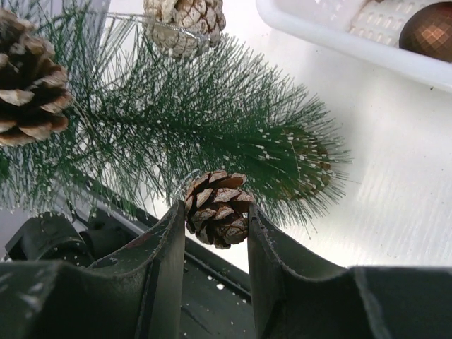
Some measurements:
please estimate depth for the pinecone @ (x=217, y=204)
It's roughly 14 cm from the lens.
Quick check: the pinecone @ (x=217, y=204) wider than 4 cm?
Nope.
